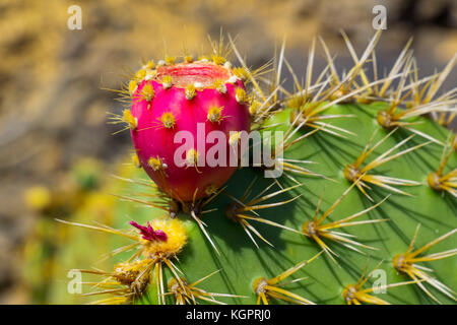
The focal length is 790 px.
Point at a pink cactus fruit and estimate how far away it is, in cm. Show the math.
Pixel: (186, 112)
Endpoints: (179, 200), (191, 61)
Span in pixels = √((191 - 179)² + (200 - 61)²) = 140 px
Physical span ≈ 4.8 cm
Distance from the camera = focal length · physical span / span in pixels = 790 · 4.8 / 140 = 27.1 cm
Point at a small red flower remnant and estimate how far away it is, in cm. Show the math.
Pixel: (149, 233)
Endpoints: (129, 222), (166, 240)
Span in pixels = √((166 - 129)² + (240 - 222)²) = 41 px
Physical span ≈ 1.5 cm
Distance from the camera = focal length · physical span / span in pixels = 790 · 1.5 / 41 = 28.9 cm
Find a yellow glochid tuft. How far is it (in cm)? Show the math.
Pixel: (171, 242)
Endpoints: (147, 257), (182, 221)
Span in pixels = √((182 - 147)² + (257 - 221)²) = 50 px
Physical span ≈ 1.8 cm
Distance from the camera = focal length · physical span / span in pixels = 790 · 1.8 / 50 = 28.4 cm
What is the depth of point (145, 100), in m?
0.274
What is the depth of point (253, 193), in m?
0.312
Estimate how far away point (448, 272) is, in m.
0.337
